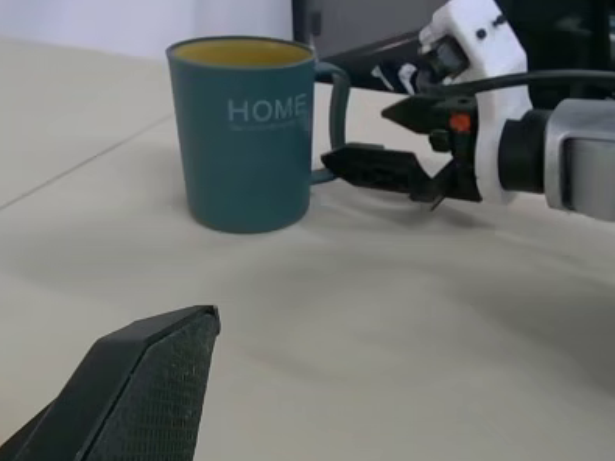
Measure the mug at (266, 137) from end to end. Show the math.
Physical span ~ 11.8 cm
Endpoints: (253, 38), (279, 228)
Span in pixels = sqrt((279 - 253)**2 + (228 - 38)**2) = 192 px
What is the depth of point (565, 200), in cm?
33.2
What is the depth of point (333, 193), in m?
0.413
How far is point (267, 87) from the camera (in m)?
0.314
